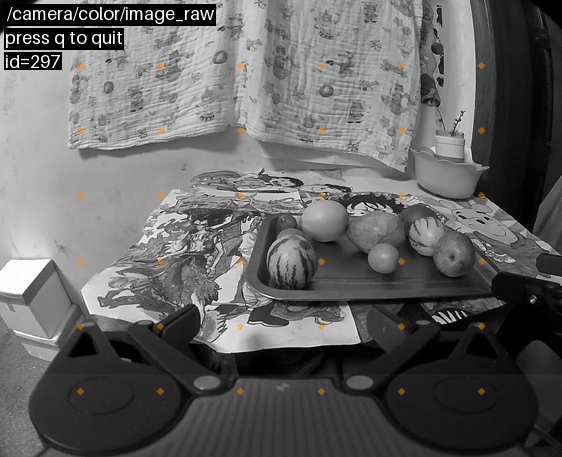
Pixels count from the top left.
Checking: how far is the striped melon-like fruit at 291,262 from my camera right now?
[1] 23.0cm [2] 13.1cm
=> [1]
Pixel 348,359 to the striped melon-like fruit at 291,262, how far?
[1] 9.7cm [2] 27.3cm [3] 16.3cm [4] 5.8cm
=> [1]
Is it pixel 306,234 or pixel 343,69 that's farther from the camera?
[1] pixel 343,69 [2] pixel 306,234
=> [1]
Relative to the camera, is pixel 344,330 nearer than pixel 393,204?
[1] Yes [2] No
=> [1]
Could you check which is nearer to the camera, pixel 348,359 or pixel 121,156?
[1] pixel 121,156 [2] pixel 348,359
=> [2]
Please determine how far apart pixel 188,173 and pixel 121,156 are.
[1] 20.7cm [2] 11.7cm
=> [1]
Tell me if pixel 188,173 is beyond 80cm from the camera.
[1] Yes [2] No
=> [2]
